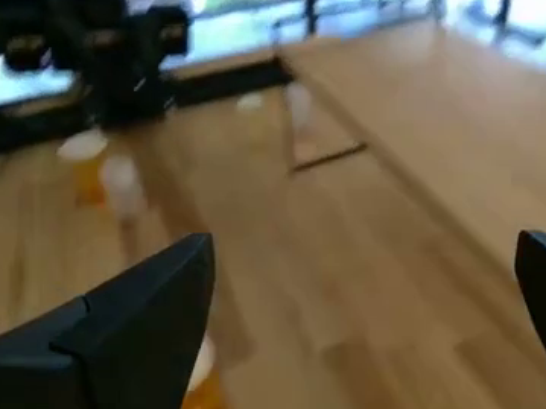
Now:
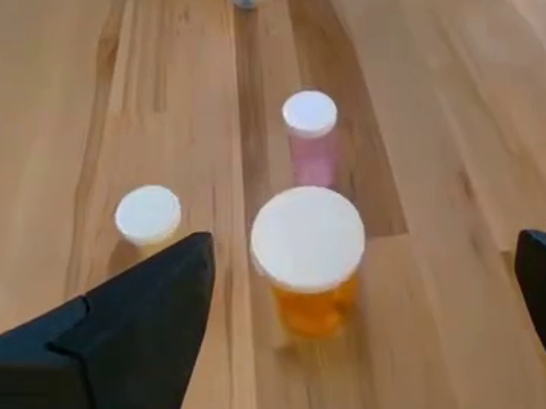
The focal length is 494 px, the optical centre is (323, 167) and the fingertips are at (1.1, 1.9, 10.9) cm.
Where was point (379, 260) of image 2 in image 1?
[238, 376]
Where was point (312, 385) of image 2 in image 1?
out of view
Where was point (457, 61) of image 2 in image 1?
[283, 230]
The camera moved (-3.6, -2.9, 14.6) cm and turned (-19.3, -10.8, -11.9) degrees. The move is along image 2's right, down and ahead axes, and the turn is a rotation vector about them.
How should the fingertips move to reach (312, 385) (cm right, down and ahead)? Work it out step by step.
Match in image 1: out of view, so can't triangulate
Depth by eye ≈ 22.2 cm
Right of the camera = (x - centre x) × depth / focal length = (312 - 323) × 22.2 / 494 = -0.5 cm
Down from the camera = (y - centre y) × depth / focal length = (385 - 167) × 22.2 / 494 = 9.8 cm
From the fingertips = (right, down, depth) - fingertips = (-0.5, 9.8, 22.2) - (1.1, 1.9, 10.9) = (-1.6, 7.9, 11.3) cm
Between the fingers? no
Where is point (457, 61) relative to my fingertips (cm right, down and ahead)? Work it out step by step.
Match in image 1: (283, 230)
Lens distortion: small
With the camera's turn undone = (283, 230) rotated by (19.3, 10.8, 11.9) degrees = (382, 62)
Parallax in x = 382 - 457 = -75 px
Pixels from centre = 382 - 323 = 59 px
Depth = (focal length × move right - pixels from centre × move ahead) / parallax = (494 × (-3.6) - 59 × 14.6) / (-75) = (-1778.4 - 861.4) / (-75) = -2639.8 / (-75) = 35.2 cm
Right of the camera = (x - centre x) × depth / focal length = (457 - 323) × 35.2 / 494 = 9.5 cm
Down from the camera = (y - centre y) × depth / focal length = (61 - 167) × 35.2 / 494 = -7.6 cm
From the fingertips = (right, down, depth) - fingertips = (9.5, -7.6, 35.2) - (1.1, 1.9, 10.9) = (8.4, -9.5, 24.3) cm
Between the fingers? no
